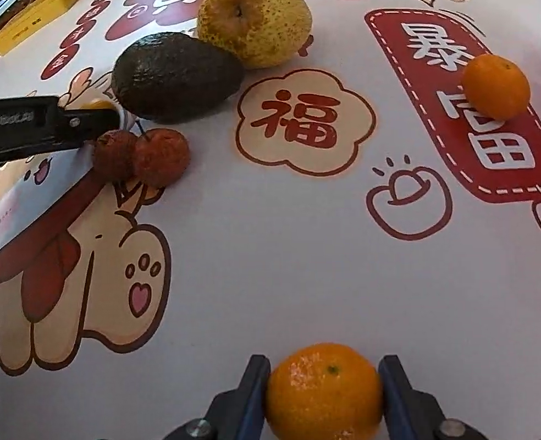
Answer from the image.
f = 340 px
<question>Please identify which of pixel <53, 387> and the mandarin at <325, 401> is nearest the camera.</question>
<answer>It looks like the mandarin at <325, 401> is nearer.</answer>
<question>Please identify which of pixel <437, 424> and pixel <336, 26> is nearest the camera.</question>
<answer>It looks like pixel <437, 424> is nearer.</answer>
<question>Please identify which of pixel <55, 213> and pixel <356, 358> is nearest the camera.</question>
<answer>It looks like pixel <356, 358> is nearer.</answer>
<question>From this vantage point, how far off is pixel <155, 433> in centimeters?</question>
<answer>Looks like 12.2 centimeters.</answer>
<question>30 centimeters — is pixel <371, 326> closer than that to the camera? Yes or no?</question>
<answer>Yes.</answer>
